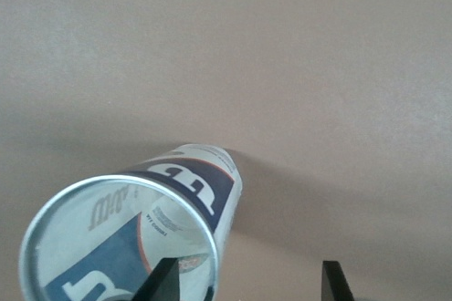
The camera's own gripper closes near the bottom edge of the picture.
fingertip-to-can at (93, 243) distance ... 82mm
